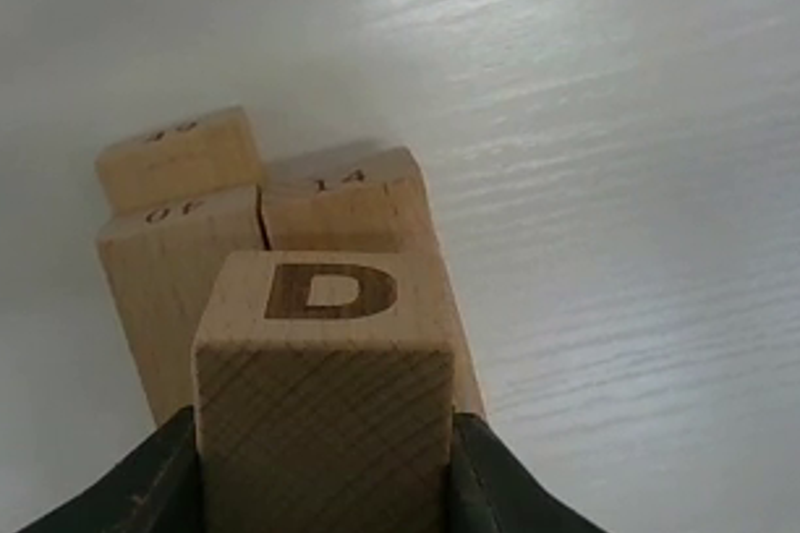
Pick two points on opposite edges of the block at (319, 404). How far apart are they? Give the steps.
Real size ≈ 2.9 cm
Edges: (197, 404), (448, 404)
Apparent size = 448 - 197 = 251 px
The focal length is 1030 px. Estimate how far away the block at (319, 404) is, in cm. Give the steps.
Distance from the camera = focal length · real size / apparent size = 1030 · 2.9 / 251 = 11.9 cm
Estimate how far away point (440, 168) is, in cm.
17.9
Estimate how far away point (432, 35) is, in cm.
17.1
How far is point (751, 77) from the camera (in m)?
0.177
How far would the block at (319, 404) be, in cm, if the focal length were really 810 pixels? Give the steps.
Distance from the camera = focal length · real size / apparent size = 810 · 2.9 / 251 = 9.4 cm
